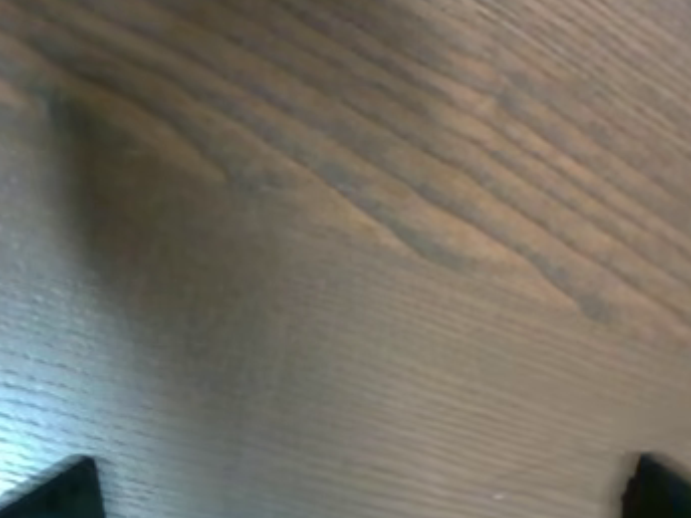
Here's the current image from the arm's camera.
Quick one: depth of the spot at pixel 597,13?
277 millimeters
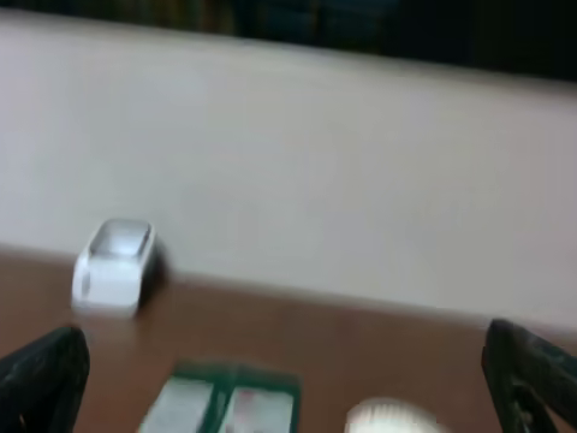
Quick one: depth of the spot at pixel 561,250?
620 millimeters
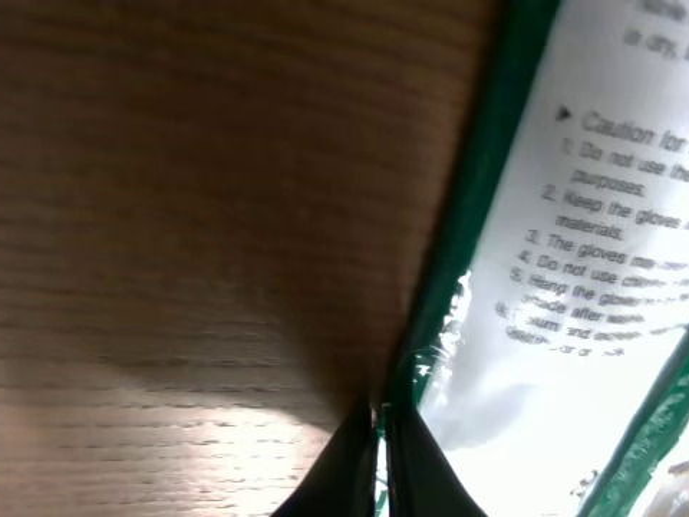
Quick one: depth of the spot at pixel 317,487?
61 millimeters
